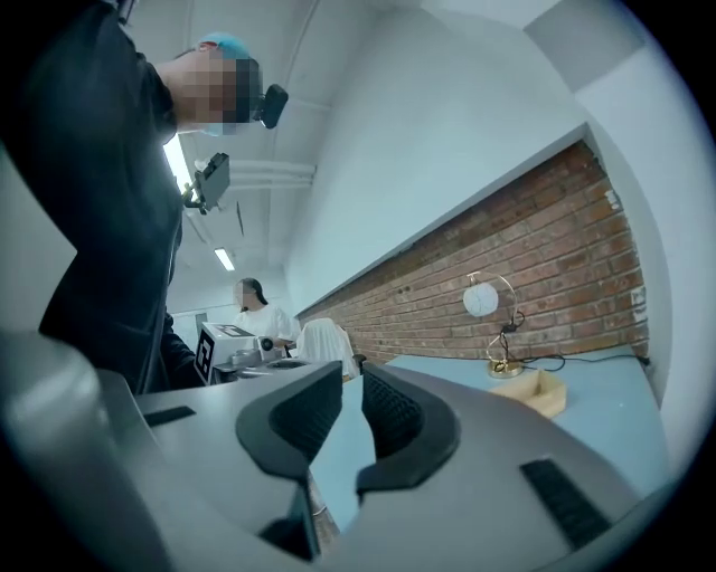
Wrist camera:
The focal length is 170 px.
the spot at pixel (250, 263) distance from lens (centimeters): 430
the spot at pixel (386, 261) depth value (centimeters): 117
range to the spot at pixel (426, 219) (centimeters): 69
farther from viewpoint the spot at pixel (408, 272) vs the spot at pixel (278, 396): spot at pixel (408, 272)
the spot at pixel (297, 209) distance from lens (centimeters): 261
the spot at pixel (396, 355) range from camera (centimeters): 122
